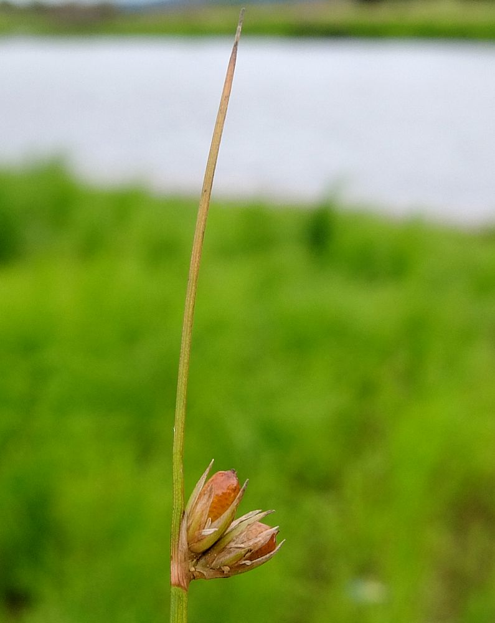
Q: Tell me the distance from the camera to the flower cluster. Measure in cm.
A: approx. 6.3 centimetres
